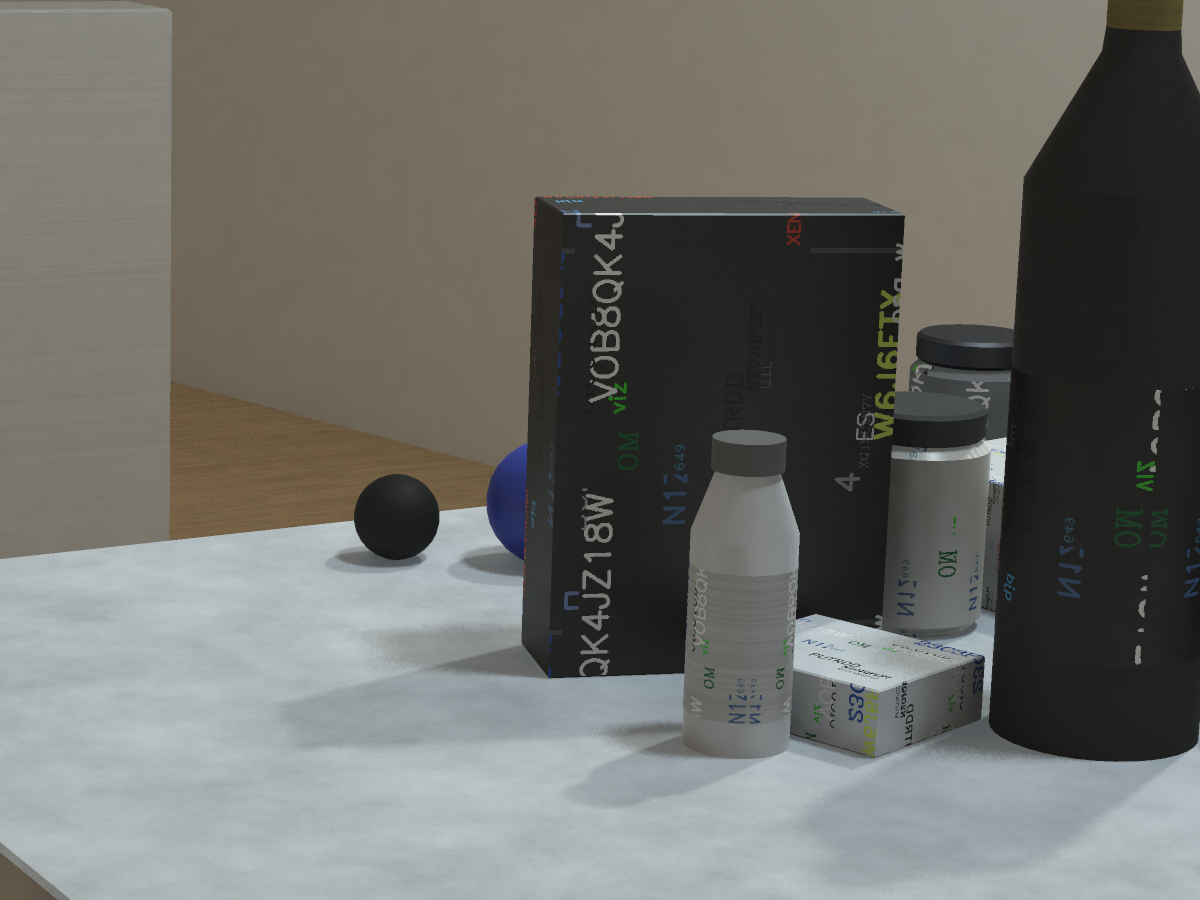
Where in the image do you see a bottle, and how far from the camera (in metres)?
(741, 603), 1.196 metres

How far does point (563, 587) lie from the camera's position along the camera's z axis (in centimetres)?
130.4

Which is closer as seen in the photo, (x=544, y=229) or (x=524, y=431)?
(x=544, y=229)

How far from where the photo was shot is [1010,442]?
1.24 m

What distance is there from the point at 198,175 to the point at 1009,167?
197.7cm

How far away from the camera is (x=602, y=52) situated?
16.273ft

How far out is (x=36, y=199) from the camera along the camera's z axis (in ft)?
11.68

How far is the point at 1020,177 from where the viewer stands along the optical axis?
4372mm

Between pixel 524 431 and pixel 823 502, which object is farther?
pixel 524 431

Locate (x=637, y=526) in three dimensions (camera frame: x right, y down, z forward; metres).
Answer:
(0.016, 0.033, 1.306)

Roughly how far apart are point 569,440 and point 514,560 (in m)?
0.23

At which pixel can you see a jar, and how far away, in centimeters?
(936, 515), 138.0 centimeters

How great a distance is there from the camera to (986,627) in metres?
1.42

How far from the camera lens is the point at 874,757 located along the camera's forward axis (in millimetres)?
1216

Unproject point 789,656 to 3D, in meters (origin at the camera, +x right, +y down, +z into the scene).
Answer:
(0.077, 0.084, 1.213)

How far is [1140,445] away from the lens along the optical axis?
1195mm

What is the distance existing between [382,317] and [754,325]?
4182 millimetres

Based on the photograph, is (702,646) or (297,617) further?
(297,617)

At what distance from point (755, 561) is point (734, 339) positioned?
0.14 metres
